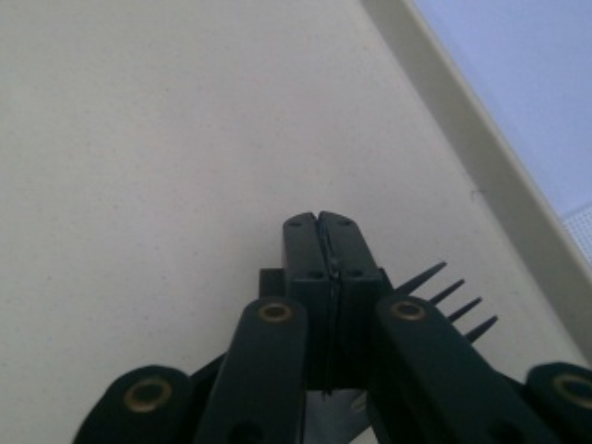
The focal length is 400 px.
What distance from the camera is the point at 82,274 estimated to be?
4.35 inches

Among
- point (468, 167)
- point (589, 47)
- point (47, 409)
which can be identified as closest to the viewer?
point (47, 409)

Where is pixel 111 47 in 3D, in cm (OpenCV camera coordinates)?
(-6.3, -6.0, 13.4)

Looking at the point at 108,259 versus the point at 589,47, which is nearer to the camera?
the point at 108,259

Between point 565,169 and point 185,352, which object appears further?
point 565,169

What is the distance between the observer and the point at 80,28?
135 mm

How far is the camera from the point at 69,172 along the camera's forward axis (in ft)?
0.39

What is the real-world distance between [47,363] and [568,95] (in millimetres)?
188

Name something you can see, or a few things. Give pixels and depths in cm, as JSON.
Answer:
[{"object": "tines", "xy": [448, 293], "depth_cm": 11.6}]

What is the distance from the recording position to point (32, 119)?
12.3 cm

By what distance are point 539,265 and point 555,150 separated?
0.05 m

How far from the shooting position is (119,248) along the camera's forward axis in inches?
4.47

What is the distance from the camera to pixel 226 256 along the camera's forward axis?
116 millimetres

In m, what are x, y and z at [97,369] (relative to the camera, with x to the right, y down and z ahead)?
(-0.052, 0.039, 0.104)

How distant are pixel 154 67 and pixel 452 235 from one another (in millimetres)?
110

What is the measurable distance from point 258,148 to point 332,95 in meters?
0.03

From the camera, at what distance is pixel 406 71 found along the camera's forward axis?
13.8 cm

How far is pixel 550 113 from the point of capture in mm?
144
